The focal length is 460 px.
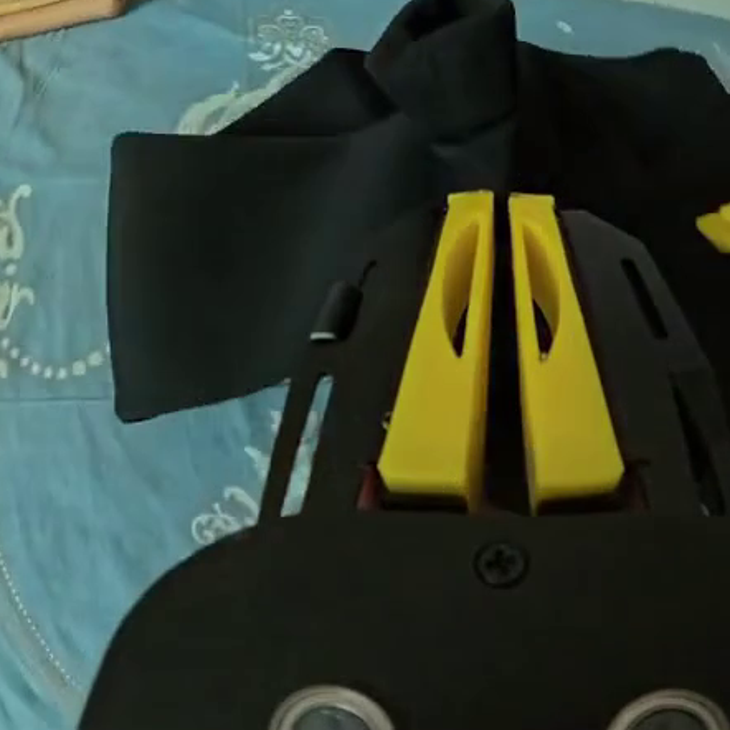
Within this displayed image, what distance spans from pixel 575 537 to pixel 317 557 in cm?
3.3

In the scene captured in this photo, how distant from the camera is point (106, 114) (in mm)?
392

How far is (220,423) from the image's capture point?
31.4 centimetres

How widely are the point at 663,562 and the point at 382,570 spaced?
0.035m

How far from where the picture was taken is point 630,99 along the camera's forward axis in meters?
0.365

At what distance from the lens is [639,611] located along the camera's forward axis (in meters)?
0.047

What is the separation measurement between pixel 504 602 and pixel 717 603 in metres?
0.026

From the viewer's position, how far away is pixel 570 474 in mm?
65

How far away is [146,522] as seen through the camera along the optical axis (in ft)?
0.956

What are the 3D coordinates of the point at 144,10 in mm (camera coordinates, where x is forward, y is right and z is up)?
(449, -314, 399)

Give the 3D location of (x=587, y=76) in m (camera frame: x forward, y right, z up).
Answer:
(0.369, 0.220, 0.289)

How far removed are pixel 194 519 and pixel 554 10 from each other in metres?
0.765

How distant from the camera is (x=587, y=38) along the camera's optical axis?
19.59 inches

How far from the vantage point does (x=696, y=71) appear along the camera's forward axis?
1.218ft

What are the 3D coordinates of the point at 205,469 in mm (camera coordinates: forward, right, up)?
(304, -104, -71)

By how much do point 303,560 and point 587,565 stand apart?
0.117 ft

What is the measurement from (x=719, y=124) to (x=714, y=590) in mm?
552

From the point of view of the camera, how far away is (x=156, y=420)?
0.313 meters
